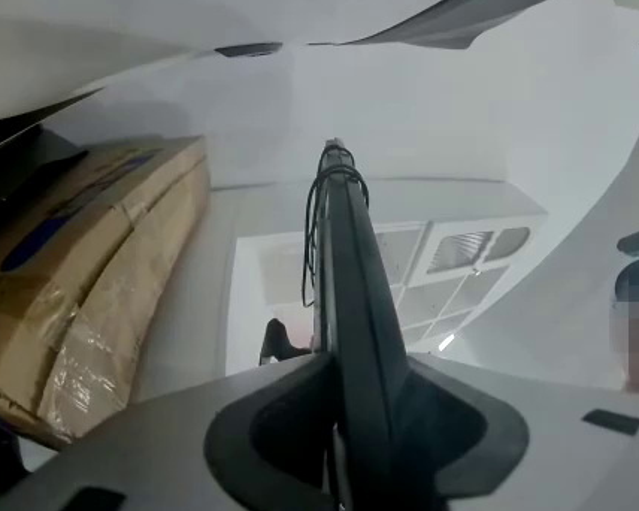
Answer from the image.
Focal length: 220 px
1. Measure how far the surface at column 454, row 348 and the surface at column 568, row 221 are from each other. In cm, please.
approx. 463.5 cm
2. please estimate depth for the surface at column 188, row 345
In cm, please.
approx. 32.3 cm
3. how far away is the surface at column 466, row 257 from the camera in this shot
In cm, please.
approx. 71.8 cm
